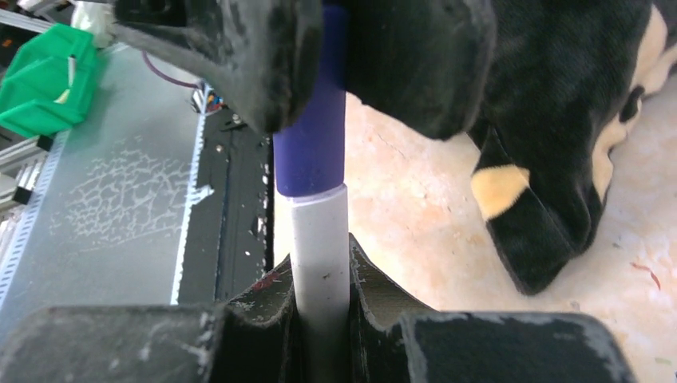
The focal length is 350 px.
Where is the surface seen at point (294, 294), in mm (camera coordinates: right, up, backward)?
(-11, -25, -87)

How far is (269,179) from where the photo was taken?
43.2cm

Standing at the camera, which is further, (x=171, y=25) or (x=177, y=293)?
(x=177, y=293)

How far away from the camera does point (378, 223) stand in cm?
35.0

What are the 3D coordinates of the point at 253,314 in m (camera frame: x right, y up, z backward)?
(-0.017, -0.024, -0.069)

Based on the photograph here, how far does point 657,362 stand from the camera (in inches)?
8.99

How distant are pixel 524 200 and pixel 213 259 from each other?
329mm

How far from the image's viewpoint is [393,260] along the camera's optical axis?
327 millimetres

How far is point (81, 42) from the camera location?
74.6cm

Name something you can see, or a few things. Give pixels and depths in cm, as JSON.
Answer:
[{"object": "purple cap", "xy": [311, 144], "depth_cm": 7.2}, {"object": "white-barrelled pen", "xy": [320, 239], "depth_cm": 8.1}, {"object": "green bin", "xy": [41, 88], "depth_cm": 71.8}]

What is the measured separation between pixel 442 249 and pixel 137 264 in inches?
15.16

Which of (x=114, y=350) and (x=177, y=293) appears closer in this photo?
(x=114, y=350)

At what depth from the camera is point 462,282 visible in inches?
11.65

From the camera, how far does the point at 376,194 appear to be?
365 mm

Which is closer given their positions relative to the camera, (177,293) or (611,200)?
(611,200)

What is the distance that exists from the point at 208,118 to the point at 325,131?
19.87 inches

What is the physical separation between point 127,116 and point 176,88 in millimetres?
111

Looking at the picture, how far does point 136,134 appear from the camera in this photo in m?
0.585
